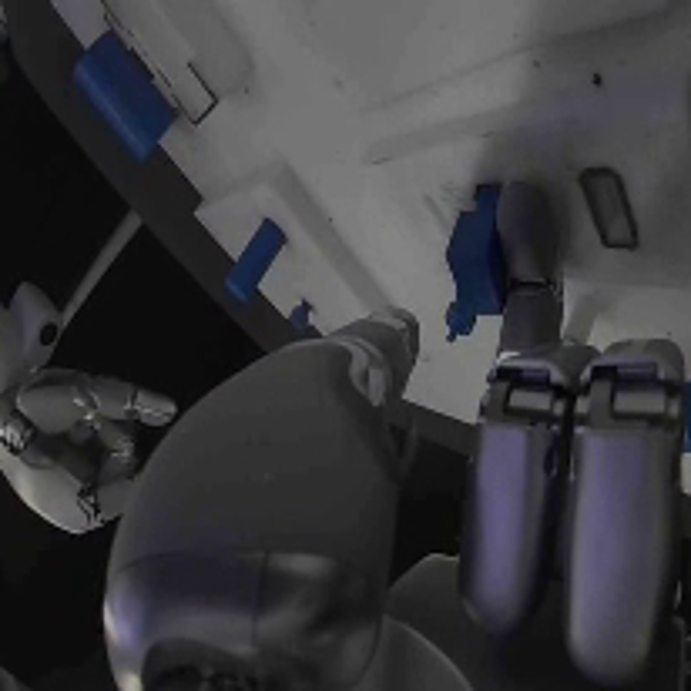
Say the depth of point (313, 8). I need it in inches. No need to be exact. About 5 in from the camera.
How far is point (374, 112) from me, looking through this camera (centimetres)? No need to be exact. 15 cm.
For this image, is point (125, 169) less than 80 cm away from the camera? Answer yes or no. Yes
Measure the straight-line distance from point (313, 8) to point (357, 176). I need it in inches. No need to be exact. 3 in
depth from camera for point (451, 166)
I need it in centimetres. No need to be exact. About 13 cm.
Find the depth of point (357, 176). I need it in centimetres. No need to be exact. About 19 cm.
